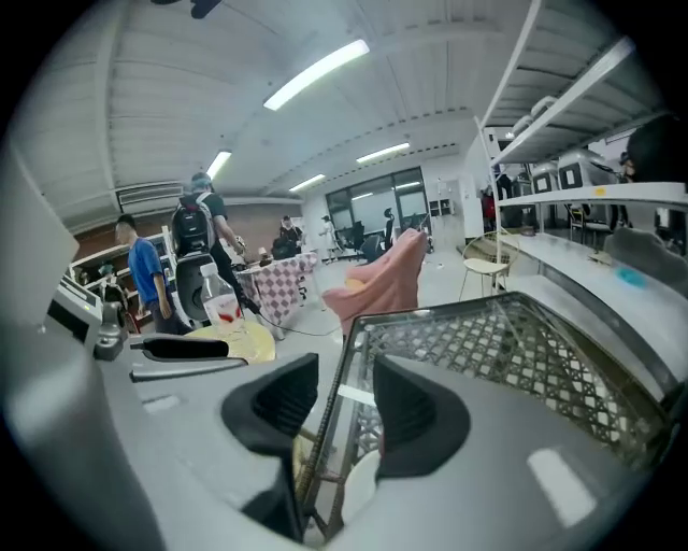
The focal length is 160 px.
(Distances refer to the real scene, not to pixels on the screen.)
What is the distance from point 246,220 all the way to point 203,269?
4723mm

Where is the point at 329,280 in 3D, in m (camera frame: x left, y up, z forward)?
(0.376, -0.127, 3.533)

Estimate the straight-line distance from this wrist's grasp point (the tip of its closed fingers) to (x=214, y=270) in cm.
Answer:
30.1

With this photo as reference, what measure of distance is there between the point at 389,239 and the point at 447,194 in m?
2.52

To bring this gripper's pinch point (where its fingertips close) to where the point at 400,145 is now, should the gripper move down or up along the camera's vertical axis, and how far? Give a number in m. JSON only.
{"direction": "up", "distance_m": 2.694}

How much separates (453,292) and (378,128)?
127.26 inches

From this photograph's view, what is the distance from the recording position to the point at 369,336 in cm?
44.1

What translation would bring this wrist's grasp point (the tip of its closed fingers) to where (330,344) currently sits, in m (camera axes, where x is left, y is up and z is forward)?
(0.142, -0.601, 1.320)

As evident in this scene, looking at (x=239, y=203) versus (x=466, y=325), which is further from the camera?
(x=239, y=203)

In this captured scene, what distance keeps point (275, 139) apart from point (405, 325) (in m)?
3.36

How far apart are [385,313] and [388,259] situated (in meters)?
0.88

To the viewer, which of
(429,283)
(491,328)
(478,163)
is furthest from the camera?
(478,163)

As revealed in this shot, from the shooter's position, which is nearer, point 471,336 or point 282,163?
point 471,336

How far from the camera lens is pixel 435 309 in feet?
1.56

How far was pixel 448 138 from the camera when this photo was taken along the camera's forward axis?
2758mm

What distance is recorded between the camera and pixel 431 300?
1.84 m

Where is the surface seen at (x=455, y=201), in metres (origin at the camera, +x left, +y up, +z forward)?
(-2.835, 1.901, 3.537)

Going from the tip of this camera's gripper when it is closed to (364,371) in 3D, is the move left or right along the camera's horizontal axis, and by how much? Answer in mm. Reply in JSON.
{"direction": "right", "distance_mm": 48}

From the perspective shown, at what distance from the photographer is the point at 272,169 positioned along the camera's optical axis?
3246mm

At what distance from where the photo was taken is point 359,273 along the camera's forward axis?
1.39 m

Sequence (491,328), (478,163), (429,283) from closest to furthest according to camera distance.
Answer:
(491,328) → (429,283) → (478,163)

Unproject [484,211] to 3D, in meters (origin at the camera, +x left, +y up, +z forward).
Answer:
(-3.581, 1.643, 3.284)

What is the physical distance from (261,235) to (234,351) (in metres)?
4.85

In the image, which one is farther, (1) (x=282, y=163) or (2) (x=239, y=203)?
(2) (x=239, y=203)

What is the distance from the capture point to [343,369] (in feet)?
1.09

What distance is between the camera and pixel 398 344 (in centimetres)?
38.3

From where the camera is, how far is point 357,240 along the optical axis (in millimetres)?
5094
